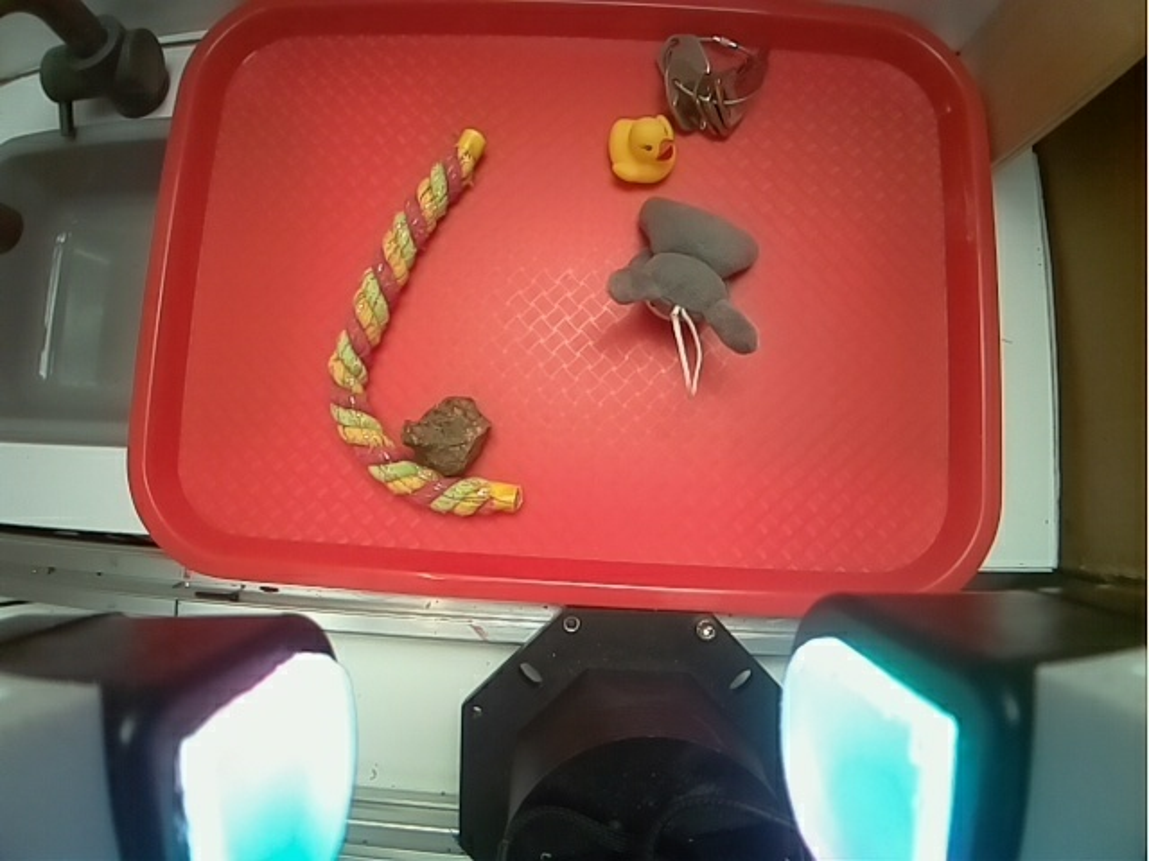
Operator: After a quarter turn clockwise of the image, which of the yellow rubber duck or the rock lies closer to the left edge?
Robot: The rock.
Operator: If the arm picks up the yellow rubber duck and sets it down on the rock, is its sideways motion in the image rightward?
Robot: No.
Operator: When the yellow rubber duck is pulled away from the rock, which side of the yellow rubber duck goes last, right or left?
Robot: Left.
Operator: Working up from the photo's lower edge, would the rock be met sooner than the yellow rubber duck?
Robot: Yes.
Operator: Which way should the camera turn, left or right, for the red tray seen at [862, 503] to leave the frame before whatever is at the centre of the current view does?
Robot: Left.
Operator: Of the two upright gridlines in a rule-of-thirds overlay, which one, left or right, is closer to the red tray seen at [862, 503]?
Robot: Right.
